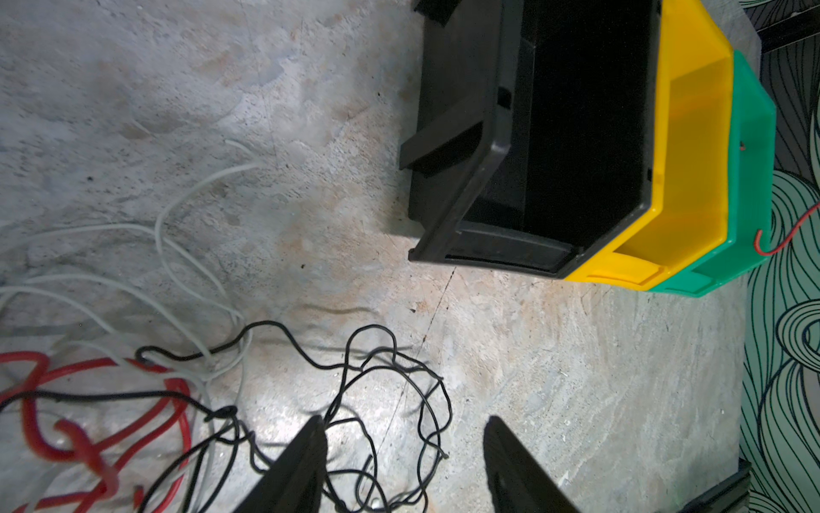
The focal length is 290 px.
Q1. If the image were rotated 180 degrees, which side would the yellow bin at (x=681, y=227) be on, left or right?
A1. left

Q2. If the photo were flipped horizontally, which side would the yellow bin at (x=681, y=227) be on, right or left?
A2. left

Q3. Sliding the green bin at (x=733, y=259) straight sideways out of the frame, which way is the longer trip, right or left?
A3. left

